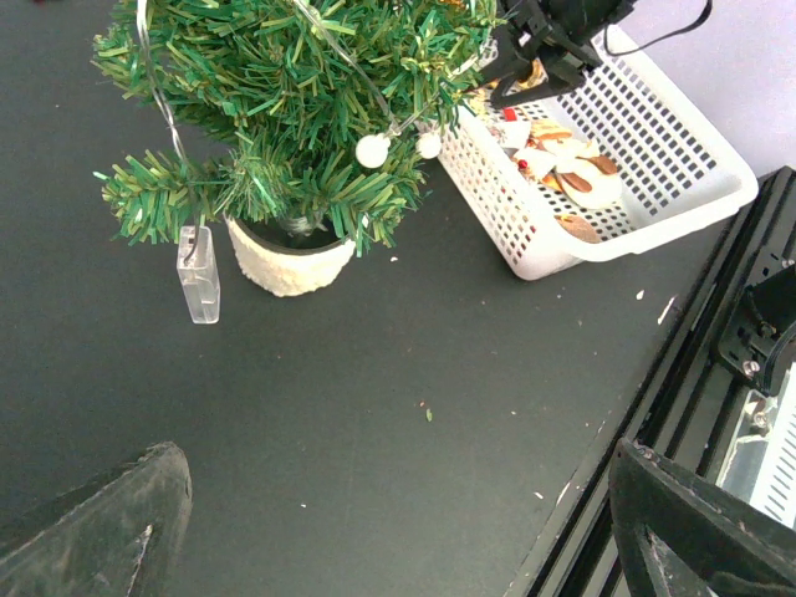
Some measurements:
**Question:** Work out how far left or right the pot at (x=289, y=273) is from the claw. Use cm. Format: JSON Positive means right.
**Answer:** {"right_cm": -8.2}

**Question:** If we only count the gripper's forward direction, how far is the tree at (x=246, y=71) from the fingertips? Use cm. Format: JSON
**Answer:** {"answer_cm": 14.5}

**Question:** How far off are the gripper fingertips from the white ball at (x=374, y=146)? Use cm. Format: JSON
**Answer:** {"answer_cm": 17.2}

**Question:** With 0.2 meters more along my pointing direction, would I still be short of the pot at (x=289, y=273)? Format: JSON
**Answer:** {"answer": true}

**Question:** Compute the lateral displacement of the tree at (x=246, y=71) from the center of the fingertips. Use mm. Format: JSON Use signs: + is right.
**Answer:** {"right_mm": -65}

